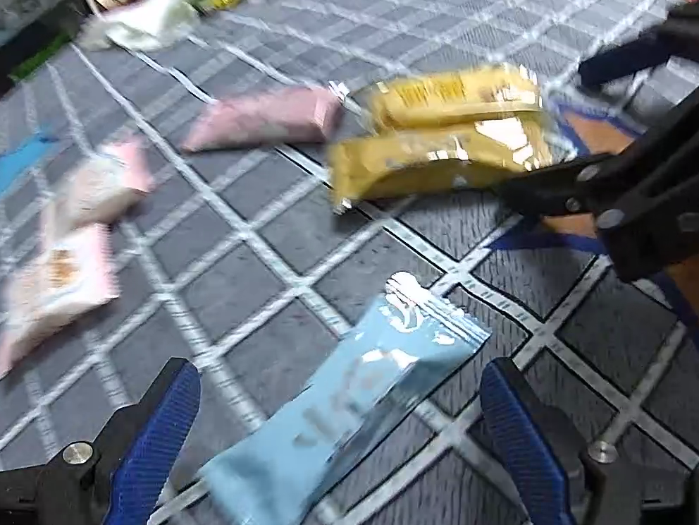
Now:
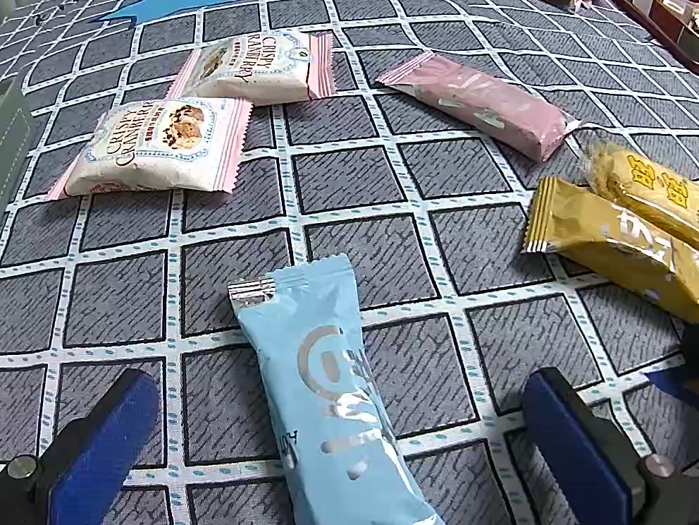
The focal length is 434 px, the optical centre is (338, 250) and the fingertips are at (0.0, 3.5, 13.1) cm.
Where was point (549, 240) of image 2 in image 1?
[348, 196]
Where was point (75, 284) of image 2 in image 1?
[52, 420]
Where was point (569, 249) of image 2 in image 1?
[370, 192]
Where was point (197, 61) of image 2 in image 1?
[53, 211]
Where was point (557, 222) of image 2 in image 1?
[351, 178]
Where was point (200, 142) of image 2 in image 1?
[79, 273]
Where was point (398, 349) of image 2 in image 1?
[274, 337]
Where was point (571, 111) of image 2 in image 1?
[345, 80]
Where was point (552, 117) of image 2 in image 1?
[322, 99]
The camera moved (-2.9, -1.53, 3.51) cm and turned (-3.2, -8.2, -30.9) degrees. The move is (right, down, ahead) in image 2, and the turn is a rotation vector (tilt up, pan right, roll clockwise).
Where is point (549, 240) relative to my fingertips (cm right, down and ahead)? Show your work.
Match in image 1: (348, 196)
Lens distortion: too large to triangulate
Depth by eye ≈ 13.1 cm
Right of the camera ≈ 6.9 cm
Down from the camera ≈ -0.3 cm
Offset = (right, down, depth) − fingertips = (6.9, -0.3, 13.1) − (0.0, 3.5, 13.1) = (6.9, -3.8, 0.0) cm
Is that point where the fingertips would close? no
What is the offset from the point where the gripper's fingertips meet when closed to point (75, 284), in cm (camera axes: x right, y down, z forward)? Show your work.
Match in image 1: (52, 420)
Lens distortion: too large to triangulate
Depth by eye ≈ 13.0 cm
Right of the camera ≈ -9.1 cm
Down from the camera ≈ 1.2 cm
Offset = (right, down, depth) − fingertips = (-9.1, 1.2, 13.0) − (0.0, 3.5, 13.1) = (-9.1, -2.3, -0.1) cm
Is that point where the fingertips would close? no
